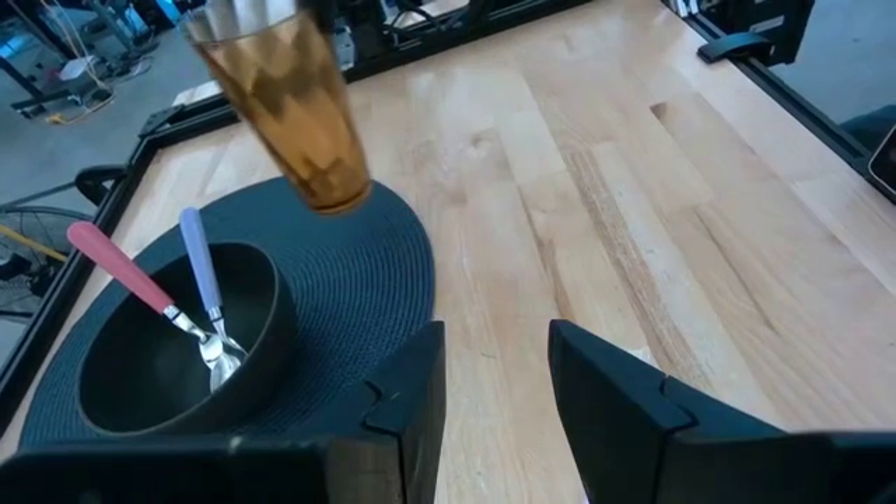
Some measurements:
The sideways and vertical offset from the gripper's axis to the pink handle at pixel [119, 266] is 25 centimeters to the left and 6 centimeters down.
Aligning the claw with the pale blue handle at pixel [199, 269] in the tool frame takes 20 centimeters to the left and 7 centimeters down.
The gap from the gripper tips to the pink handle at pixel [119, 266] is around 33 centimeters.
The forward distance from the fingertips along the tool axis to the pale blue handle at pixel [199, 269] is 21 centimeters.
